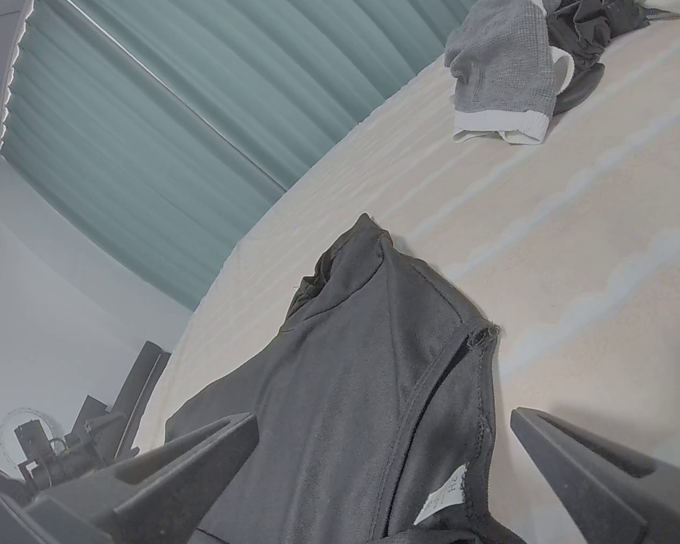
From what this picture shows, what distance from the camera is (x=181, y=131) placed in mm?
1455

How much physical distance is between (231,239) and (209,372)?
158.0cm

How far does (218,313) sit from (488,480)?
79.9 centimetres

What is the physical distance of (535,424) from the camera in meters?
0.068

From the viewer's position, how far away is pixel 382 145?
55.9 centimetres

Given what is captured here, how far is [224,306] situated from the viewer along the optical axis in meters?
0.746

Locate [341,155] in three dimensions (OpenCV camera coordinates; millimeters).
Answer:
(-2, -372, 855)

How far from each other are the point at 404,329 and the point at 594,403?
0.372ft

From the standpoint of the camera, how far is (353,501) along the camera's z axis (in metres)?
0.128

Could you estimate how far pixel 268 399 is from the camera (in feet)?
0.869

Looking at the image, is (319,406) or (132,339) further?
(132,339)

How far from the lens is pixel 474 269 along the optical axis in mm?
172

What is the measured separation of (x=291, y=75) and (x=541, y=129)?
4.738 feet

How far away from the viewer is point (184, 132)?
4.795 ft

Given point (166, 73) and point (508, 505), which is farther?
point (166, 73)

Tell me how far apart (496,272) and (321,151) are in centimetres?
152.5

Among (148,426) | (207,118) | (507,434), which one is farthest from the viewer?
(207,118)

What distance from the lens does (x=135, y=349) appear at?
2.009 metres

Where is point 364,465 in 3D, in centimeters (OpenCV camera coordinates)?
(1.2, 11.2, 14.0)

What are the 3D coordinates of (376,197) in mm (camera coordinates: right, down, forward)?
(51, -105, 382)

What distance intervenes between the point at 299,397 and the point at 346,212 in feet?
0.985

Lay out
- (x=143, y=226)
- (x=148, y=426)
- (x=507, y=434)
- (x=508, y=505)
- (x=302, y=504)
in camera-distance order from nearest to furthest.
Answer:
(x=508, y=505) < (x=507, y=434) < (x=302, y=504) < (x=148, y=426) < (x=143, y=226)

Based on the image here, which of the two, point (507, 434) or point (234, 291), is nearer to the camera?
point (507, 434)
